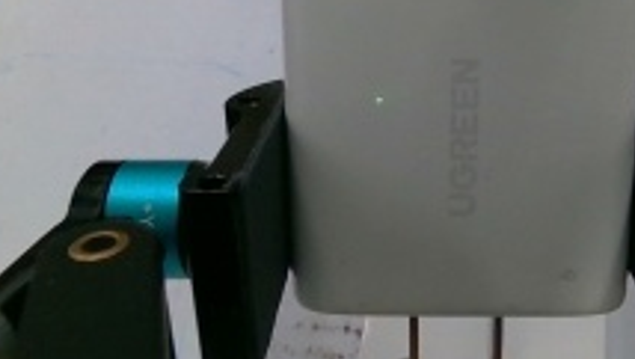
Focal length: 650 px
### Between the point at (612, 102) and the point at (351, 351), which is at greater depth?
the point at (351, 351)

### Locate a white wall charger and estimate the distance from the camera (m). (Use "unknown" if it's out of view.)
(464, 126), 0.08 meters

